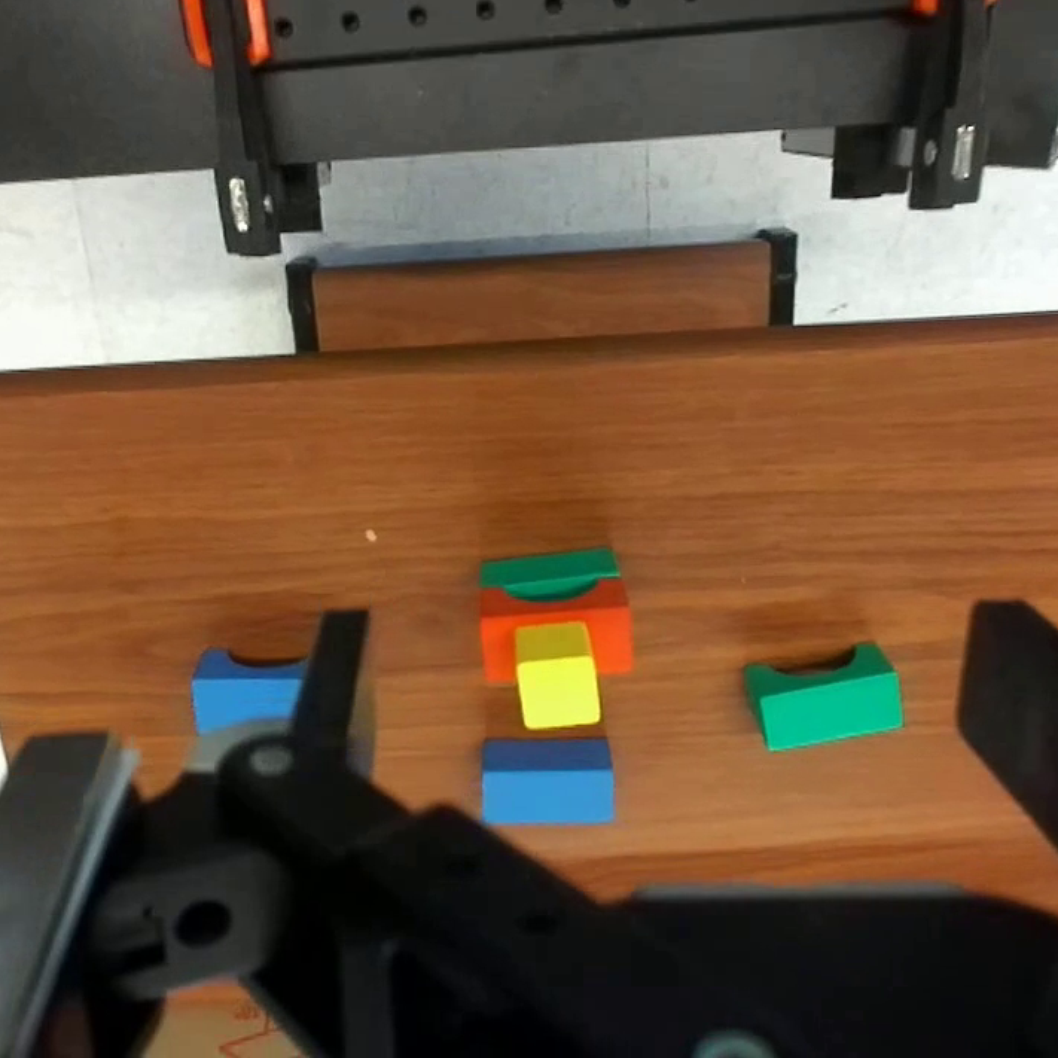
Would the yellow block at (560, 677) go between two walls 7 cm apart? Yep
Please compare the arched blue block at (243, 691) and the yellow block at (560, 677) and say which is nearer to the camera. The yellow block
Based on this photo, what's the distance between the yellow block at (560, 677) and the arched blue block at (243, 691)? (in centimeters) 15.5 cm
